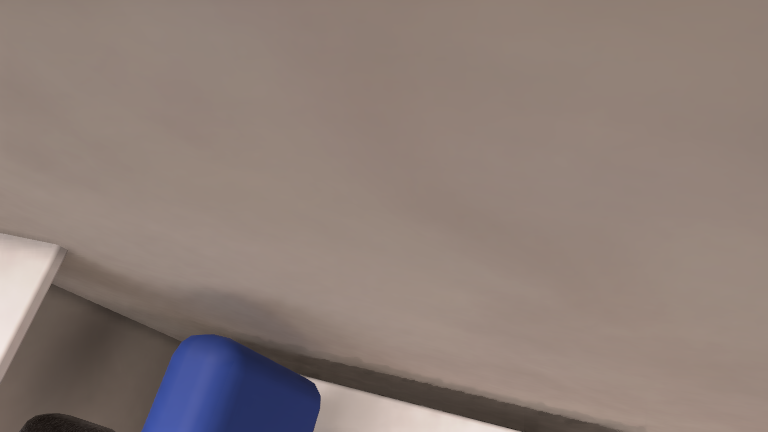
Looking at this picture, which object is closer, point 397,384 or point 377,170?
point 377,170

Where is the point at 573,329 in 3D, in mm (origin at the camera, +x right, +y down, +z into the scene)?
(217, 130, 662)

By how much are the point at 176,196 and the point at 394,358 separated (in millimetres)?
710

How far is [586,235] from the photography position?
1.414 ft

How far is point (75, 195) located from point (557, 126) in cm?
61.5

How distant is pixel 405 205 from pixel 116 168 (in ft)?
1.00

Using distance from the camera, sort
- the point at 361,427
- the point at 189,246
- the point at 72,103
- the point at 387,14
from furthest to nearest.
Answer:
the point at 361,427, the point at 189,246, the point at 72,103, the point at 387,14

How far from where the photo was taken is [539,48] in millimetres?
266

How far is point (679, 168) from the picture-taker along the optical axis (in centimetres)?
32.3

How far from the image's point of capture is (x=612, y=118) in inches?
11.75

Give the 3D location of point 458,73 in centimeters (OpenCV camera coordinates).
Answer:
(3.8, -7.4, 29.8)

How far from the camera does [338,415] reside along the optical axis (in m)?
1.36

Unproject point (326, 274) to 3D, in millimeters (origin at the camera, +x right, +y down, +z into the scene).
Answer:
(-73, 74, 732)

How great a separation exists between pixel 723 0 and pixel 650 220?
194 millimetres

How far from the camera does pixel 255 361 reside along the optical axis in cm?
95.1

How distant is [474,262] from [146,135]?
1.022ft

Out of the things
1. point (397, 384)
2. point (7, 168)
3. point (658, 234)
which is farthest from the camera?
point (397, 384)

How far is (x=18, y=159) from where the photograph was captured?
0.64m

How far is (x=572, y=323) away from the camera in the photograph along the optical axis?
2.107ft

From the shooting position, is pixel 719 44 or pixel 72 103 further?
pixel 72 103

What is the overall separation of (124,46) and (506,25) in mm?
241

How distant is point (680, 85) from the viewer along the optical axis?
0.866ft

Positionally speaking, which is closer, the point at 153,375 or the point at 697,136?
the point at 697,136
